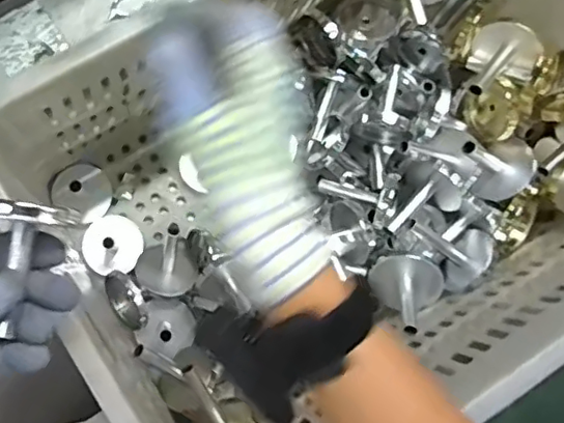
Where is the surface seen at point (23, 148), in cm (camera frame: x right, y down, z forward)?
(-22.1, -5.3, 48.1)

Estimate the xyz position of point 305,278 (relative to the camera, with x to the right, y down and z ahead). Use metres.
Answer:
(0.009, 0.032, 0.312)

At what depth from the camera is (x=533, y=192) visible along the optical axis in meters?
0.642

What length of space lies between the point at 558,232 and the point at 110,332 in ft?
1.431

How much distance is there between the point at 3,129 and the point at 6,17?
13.7cm

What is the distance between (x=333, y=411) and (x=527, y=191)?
36.7cm

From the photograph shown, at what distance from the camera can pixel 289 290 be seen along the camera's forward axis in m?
0.311

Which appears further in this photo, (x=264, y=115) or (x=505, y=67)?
(x=505, y=67)

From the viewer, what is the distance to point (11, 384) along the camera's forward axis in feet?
2.124

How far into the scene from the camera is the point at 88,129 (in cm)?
53.6

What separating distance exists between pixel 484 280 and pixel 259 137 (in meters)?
0.367

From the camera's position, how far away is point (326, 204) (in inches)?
25.48

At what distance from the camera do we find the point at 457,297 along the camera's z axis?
24.29 inches

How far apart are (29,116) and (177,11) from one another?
0.180 m

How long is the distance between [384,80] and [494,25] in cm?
11.1

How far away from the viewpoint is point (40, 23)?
1.650 ft

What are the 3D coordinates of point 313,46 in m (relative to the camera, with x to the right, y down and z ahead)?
(0.029, -0.180, 0.667)

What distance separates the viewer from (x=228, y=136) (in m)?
0.299

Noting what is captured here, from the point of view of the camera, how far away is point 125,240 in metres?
0.646
